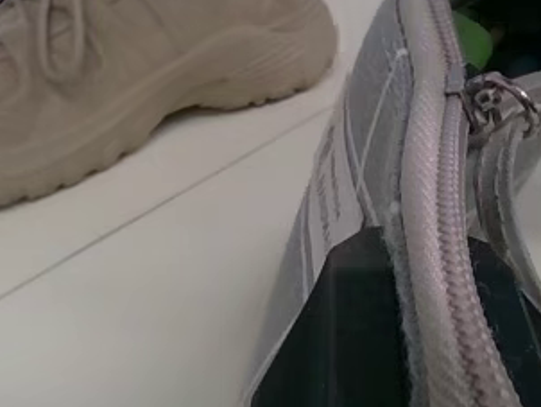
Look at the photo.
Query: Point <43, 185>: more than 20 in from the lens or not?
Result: no
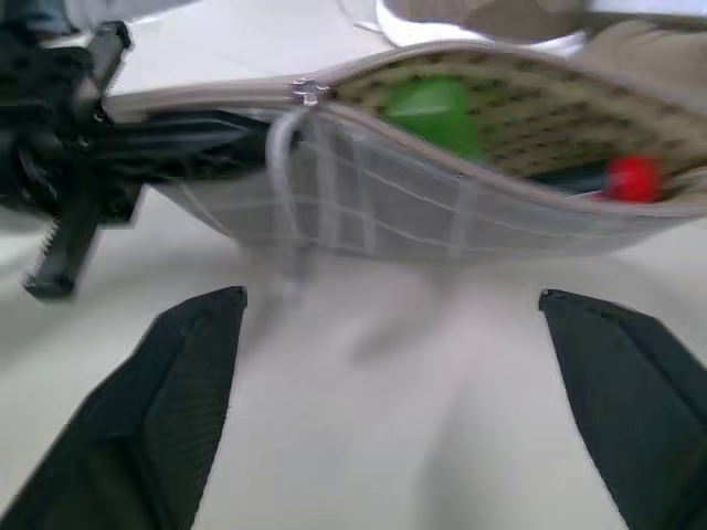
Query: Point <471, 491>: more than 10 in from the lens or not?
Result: no
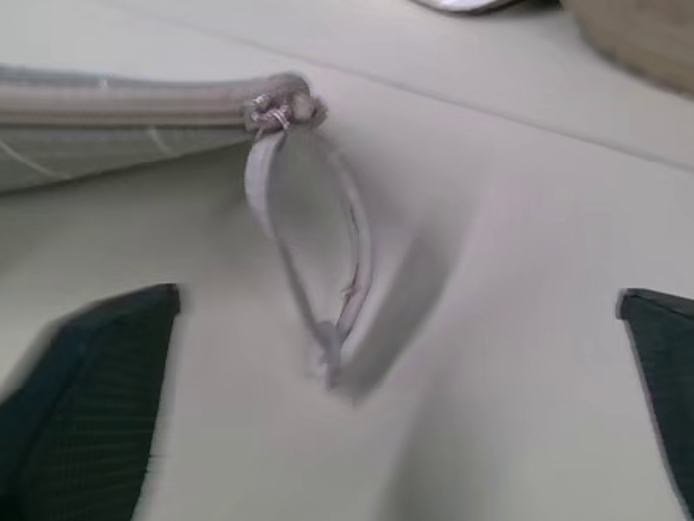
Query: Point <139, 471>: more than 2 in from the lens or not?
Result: yes
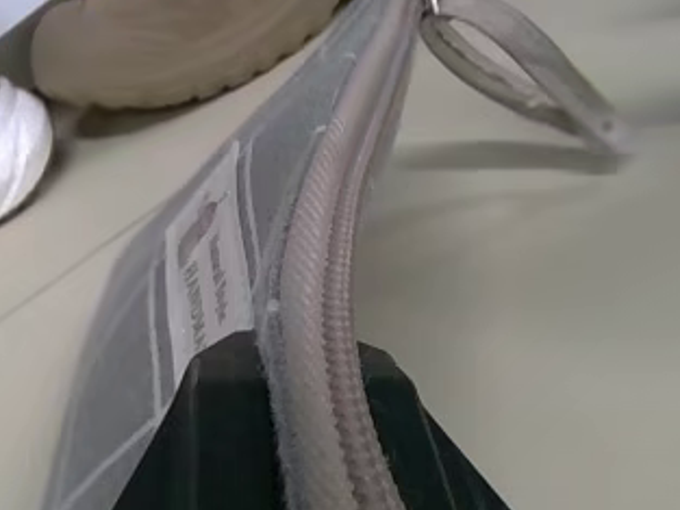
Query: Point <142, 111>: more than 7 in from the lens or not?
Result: yes
